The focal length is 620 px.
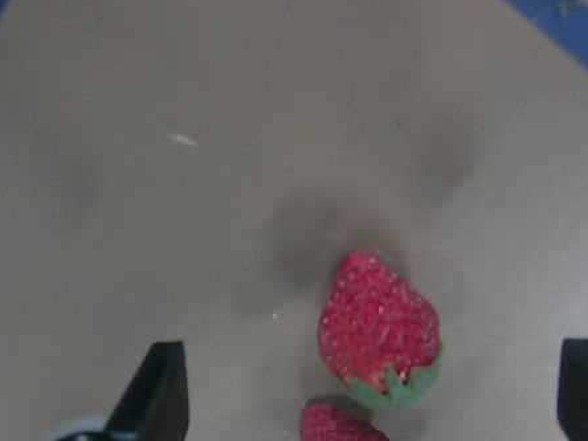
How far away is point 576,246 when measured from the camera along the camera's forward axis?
0.524 feet

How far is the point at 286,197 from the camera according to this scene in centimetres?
15.4

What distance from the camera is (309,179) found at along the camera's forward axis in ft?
0.497

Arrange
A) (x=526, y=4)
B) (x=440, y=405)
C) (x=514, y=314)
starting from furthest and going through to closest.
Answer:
1. (x=440, y=405)
2. (x=514, y=314)
3. (x=526, y=4)

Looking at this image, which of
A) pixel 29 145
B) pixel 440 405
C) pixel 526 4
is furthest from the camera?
pixel 440 405

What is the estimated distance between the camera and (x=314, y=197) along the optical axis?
154 mm

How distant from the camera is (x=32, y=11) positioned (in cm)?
13.2

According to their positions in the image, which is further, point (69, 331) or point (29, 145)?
point (69, 331)

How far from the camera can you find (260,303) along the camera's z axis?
0.173 m

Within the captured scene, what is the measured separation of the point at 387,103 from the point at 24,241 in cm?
9.9

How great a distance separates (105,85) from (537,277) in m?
0.120

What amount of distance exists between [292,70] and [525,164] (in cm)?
6.1

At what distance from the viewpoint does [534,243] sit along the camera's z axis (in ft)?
0.522

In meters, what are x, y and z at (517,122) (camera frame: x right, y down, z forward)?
(0.052, -0.023, 0.142)

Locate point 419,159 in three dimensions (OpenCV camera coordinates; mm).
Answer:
(30, -15, 148)

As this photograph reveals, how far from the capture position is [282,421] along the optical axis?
0.198 meters

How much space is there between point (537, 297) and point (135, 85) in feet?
0.388

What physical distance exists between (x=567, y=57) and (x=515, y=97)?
0.045ft

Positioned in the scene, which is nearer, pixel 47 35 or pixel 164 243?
pixel 47 35

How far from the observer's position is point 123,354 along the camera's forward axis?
0.184 meters

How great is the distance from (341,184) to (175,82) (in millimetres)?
46

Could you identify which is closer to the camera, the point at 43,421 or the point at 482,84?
the point at 482,84

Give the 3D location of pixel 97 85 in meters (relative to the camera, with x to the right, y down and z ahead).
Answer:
(-0.044, -0.030, 0.140)
